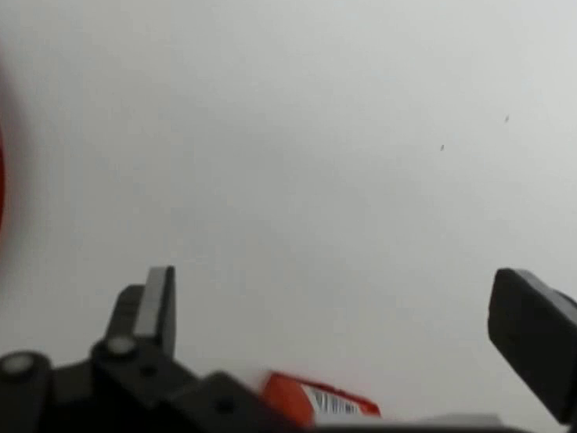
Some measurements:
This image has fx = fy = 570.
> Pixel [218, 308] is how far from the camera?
roughly 0.319m
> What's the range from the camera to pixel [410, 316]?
roughly 0.344m
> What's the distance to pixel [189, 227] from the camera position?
roughly 0.298m
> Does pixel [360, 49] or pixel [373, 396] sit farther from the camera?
pixel [373, 396]
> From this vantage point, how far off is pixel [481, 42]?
roughly 0.289m
